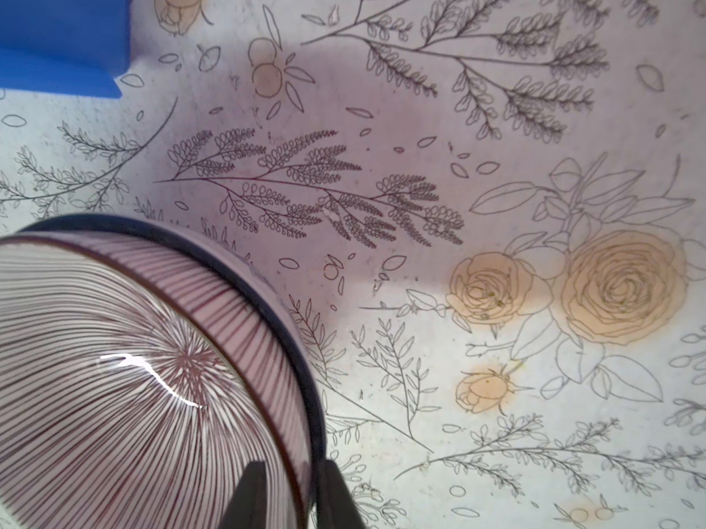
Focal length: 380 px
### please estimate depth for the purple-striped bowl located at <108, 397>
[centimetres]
approximately 12.4 cm

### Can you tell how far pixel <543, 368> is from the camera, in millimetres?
approximately 155 mm

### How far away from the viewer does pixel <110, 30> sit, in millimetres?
approximately 111 mm

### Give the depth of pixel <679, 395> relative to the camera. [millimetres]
approximately 156 mm

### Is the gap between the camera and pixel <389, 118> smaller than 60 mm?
no

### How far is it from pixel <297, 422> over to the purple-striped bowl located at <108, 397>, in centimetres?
approximately 8.4 cm

